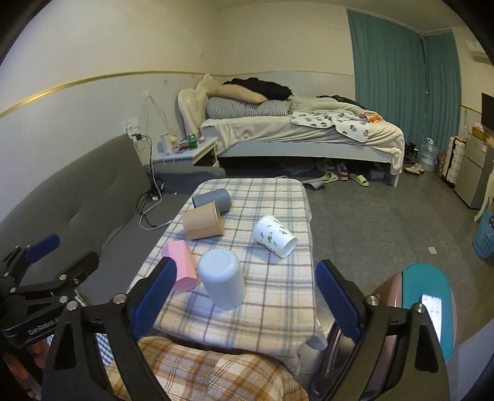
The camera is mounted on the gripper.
If depth keying removed only the more distant of the pale blue-white cup at pixel (x=222, y=282) and the tan cup at pixel (x=202, y=221), would the tan cup at pixel (x=202, y=221) disappear from the picture?

yes

If a scanner moves across this frame right to left, which of the pink cup at pixel (x=182, y=268) or the white patterned cup at pixel (x=274, y=236) gets scanned earlier?

the white patterned cup

Counting sideways only, which of the white patterned cup at pixel (x=274, y=236) or the pink cup at pixel (x=182, y=268) sits farther from the right side of the frame?

the pink cup

